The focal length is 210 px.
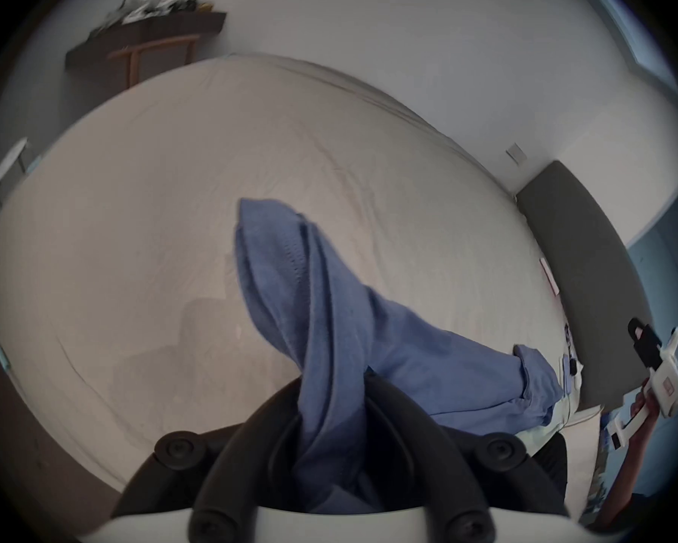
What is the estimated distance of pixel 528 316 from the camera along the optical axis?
62.1 centimetres

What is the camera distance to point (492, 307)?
52.7 centimetres

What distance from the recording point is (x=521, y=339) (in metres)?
0.533

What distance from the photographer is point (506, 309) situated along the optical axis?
1.842 ft

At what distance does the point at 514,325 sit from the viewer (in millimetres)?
546
